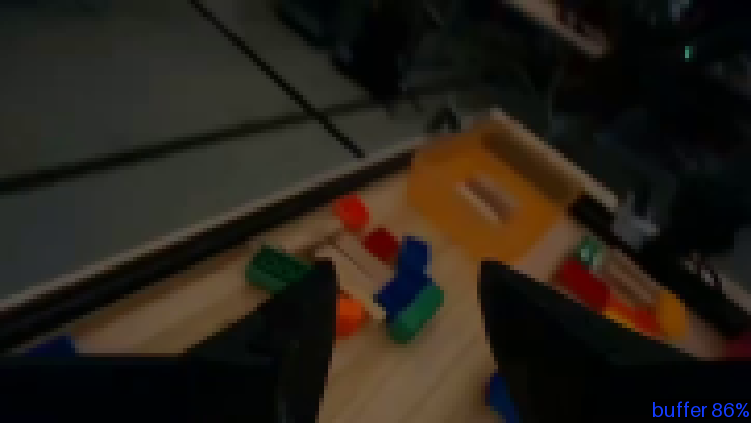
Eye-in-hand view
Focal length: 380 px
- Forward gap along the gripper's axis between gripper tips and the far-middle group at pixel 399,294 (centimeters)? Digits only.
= 23.1
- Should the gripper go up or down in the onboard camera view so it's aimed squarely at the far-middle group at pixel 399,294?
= down
